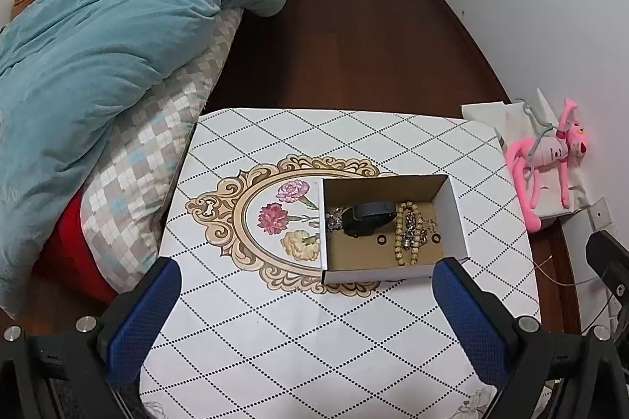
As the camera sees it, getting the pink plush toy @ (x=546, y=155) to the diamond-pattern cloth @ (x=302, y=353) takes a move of 73.3 centimetres left, 27.1 centimetres down and 38.2 centimetres back.
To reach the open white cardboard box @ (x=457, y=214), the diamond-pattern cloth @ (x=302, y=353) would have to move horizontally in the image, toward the right.
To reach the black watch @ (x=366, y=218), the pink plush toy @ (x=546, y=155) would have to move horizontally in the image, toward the left.
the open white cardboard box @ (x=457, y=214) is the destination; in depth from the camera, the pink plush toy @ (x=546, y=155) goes closer
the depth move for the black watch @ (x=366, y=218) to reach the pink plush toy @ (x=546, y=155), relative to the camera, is farther
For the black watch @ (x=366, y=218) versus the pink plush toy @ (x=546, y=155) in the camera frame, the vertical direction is down.
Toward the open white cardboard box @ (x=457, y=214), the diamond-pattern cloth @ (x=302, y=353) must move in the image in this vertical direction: up.
